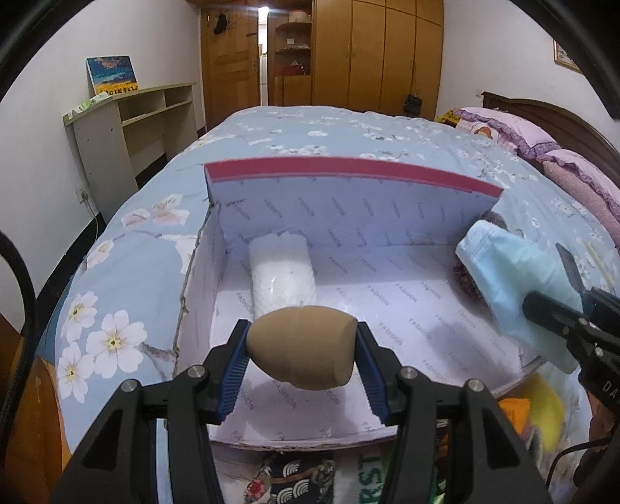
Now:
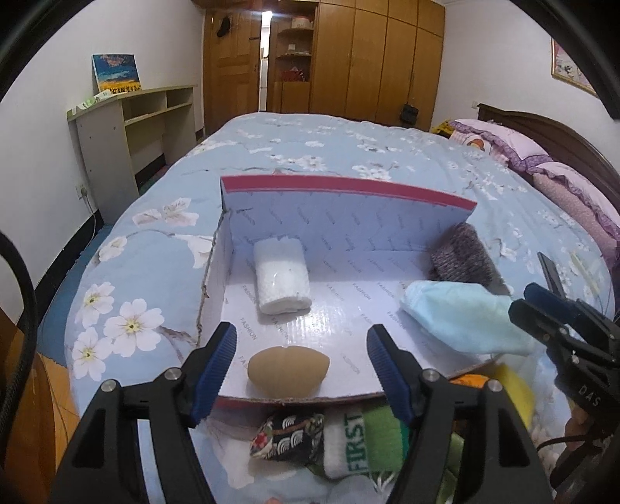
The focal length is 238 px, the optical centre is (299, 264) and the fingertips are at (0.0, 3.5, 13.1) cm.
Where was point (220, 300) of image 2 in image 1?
[210, 311]
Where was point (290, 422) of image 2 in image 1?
[293, 468]
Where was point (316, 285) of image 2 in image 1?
[324, 290]
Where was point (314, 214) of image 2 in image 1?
[320, 204]
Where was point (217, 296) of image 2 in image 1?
[205, 306]
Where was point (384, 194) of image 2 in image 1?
[401, 178]
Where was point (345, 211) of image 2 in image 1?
[355, 199]
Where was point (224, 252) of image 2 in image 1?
[213, 254]
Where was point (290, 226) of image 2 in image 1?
[291, 219]
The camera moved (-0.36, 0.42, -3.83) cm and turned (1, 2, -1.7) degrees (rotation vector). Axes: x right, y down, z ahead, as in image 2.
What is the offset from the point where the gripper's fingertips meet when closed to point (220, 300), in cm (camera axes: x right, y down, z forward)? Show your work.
In image 1: (210, 311)
Lens distortion: too large to triangulate
Depth by eye ≈ 19.6 cm
Right of the camera ≈ -6.8 cm
Down from the camera ≈ 3.1 cm
From the fingertips = (right, down, depth) − fingertips = (-6.8, 3.1, 19.6) − (0.0, 3.5, 13.1) = (-6.8, -0.4, 6.5) cm
Between the fingers? no
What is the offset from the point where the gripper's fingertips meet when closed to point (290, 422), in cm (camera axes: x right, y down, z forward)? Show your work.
In image 1: (293, 468)
Lens distortion: too large to triangulate
Depth by eye ≈ 11.5 cm
Right of the camera ≈ -0.5 cm
Down from the camera ≈ 9.0 cm
From the fingertips = (right, down, depth) − fingertips = (-0.5, 9.0, 11.5) − (0.0, 3.5, 13.1) = (-0.5, 5.5, -1.6) cm
Between the fingers? no
